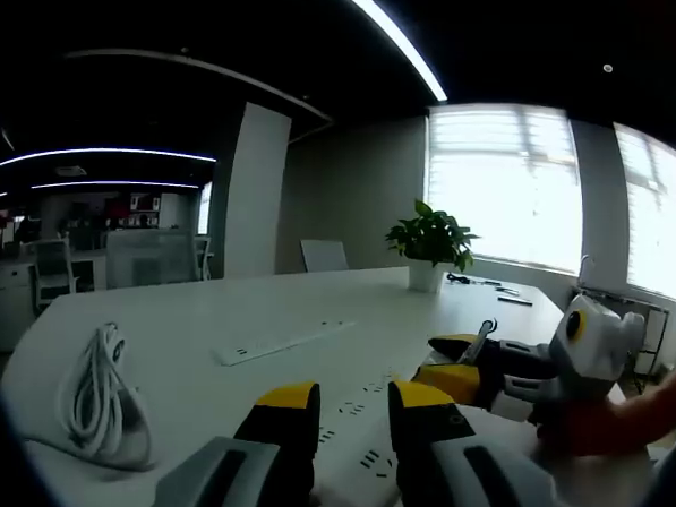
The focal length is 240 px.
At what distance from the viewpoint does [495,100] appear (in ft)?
5.863

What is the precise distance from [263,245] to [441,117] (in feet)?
8.584

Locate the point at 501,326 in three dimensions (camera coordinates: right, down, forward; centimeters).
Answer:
(42.6, 18.4, 50.0)

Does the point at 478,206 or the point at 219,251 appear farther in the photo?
the point at 219,251

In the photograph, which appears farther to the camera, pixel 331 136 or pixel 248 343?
pixel 331 136

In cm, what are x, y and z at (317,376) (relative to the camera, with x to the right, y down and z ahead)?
(-2.8, 15.7, 28.0)

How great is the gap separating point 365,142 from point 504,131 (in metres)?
1.706

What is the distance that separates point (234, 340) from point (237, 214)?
7.981 ft

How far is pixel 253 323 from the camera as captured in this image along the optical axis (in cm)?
44.2

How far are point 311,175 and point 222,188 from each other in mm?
1334

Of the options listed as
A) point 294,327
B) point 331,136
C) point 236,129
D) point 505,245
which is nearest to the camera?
point 294,327

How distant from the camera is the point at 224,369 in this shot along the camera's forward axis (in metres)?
0.262

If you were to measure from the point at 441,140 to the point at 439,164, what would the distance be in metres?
0.300

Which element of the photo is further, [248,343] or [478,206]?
[478,206]

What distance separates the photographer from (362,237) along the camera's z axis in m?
2.816

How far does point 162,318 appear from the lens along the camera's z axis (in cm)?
37.8

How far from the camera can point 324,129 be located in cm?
321.1

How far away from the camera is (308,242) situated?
1.496 meters

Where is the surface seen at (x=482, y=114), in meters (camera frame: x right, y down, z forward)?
(1.556, -1.574, 1.958)

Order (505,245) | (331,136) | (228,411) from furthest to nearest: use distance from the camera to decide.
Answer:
(331,136) → (505,245) → (228,411)

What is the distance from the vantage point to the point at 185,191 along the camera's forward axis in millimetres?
4441

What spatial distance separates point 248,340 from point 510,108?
9.829 feet

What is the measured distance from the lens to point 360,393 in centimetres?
24.4
